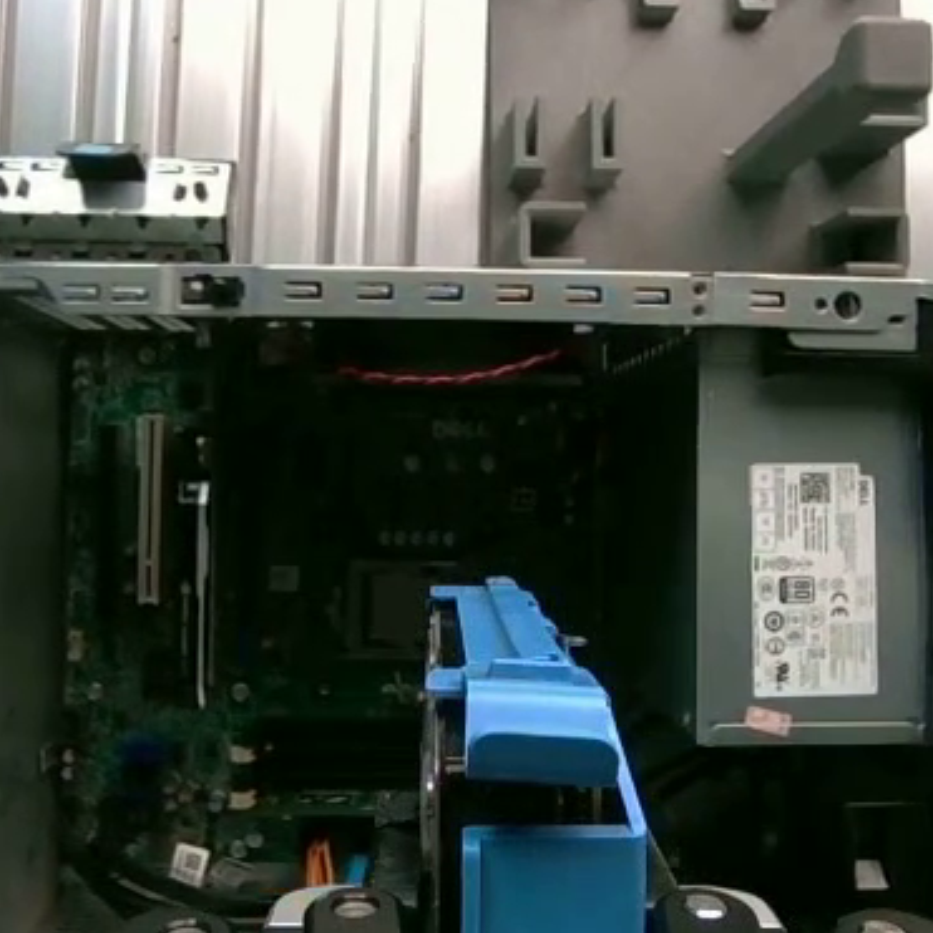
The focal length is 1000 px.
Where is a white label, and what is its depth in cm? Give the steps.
Location: (816, 607)
Opposite edges: (812, 463), (816, 694)
Size in pixels = √((816 − 812)² + (694 − 463)²) = 231 px
Actual size ≈ 7.7 cm
Depth = focal length × actual size / size in pixels = 1000 × 7.7 / 231 = 33.3 cm
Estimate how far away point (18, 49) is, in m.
0.48
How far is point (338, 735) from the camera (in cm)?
45.4
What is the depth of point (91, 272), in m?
0.31
